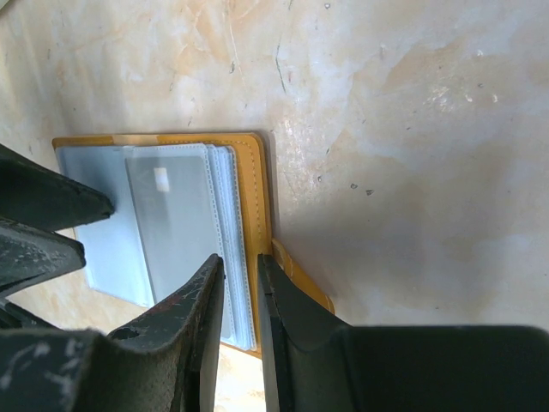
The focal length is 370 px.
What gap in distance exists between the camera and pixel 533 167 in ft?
0.32

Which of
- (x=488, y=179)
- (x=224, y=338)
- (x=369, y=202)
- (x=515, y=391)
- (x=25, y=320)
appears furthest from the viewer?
(x=25, y=320)

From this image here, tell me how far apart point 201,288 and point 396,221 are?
0.213 ft

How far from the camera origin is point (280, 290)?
10.1cm

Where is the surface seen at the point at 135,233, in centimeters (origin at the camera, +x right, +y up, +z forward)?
(-7.7, -1.5, 20.2)

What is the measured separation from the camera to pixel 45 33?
0.21 m

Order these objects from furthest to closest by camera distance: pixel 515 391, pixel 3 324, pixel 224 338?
pixel 3 324 > pixel 224 338 > pixel 515 391

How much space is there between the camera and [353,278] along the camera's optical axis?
136 millimetres

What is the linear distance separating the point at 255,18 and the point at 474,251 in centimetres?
10.3

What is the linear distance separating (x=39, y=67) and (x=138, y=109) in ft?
0.33

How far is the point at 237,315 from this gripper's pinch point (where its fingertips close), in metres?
0.04

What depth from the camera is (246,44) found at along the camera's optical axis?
0.13m

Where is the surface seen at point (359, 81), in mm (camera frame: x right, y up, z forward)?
(26, 38, 115)

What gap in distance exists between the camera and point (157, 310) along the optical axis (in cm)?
8.7

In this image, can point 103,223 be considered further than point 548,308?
Yes

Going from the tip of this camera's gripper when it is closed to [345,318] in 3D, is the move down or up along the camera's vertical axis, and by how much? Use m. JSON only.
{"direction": "down", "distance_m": 0.022}

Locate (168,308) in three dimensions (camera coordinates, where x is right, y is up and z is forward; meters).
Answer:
(-0.025, -0.025, 0.087)

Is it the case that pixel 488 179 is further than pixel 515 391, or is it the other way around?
pixel 488 179

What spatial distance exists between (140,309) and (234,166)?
5.48 inches

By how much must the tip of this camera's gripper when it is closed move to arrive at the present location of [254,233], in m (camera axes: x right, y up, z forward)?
(0.005, 0.010, 0.004)

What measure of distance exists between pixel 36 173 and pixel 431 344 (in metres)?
0.20

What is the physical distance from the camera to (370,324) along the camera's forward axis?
138 millimetres

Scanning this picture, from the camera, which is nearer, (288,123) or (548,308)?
(548,308)

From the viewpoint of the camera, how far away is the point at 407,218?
0.12 m

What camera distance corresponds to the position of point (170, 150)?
6.54 inches

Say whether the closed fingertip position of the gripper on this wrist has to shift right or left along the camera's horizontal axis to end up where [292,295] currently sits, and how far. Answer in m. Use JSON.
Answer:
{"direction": "right", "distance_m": 0.018}
